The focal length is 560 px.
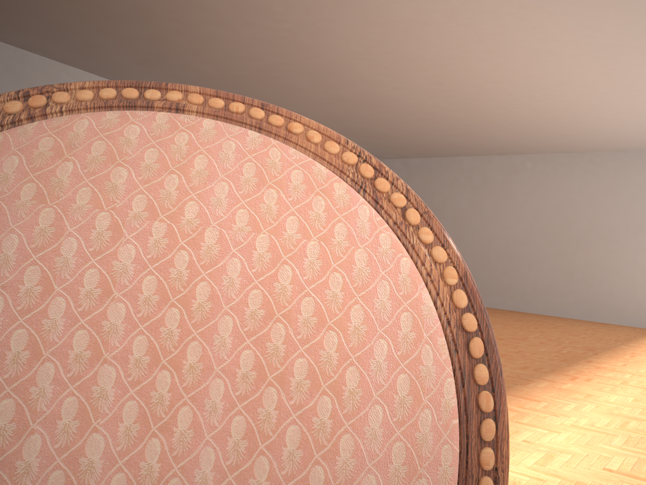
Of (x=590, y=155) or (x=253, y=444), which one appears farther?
(x=590, y=155)

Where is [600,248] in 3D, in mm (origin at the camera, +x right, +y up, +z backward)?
(6491, 19, -13097)

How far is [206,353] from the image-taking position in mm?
274

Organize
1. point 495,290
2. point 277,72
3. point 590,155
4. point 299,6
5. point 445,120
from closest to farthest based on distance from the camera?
1. point 299,6
2. point 277,72
3. point 445,120
4. point 590,155
5. point 495,290

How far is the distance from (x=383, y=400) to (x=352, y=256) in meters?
0.07

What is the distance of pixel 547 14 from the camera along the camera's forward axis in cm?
669

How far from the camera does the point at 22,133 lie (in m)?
0.29

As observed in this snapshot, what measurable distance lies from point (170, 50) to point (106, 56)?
56.3 inches

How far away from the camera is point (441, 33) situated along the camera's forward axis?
296 inches

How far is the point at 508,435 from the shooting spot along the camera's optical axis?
0.96 ft

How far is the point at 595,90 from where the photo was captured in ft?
30.0

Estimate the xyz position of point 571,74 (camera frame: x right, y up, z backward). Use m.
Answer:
(3.80, 2.66, -8.53)

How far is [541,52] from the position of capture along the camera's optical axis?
7.82 meters

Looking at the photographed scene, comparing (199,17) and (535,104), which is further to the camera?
(535,104)

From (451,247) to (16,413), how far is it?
0.76ft

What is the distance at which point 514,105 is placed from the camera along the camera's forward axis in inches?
406

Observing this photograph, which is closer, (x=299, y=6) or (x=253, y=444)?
(x=253, y=444)

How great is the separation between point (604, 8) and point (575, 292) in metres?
8.38

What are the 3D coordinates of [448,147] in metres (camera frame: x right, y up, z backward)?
(3.21, 2.61, -14.36)

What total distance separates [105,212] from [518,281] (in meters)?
14.8

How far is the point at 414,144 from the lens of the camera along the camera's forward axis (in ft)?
47.4

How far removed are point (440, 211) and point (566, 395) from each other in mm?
11704

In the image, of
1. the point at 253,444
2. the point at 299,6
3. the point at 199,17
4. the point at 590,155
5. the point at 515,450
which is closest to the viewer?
the point at 253,444
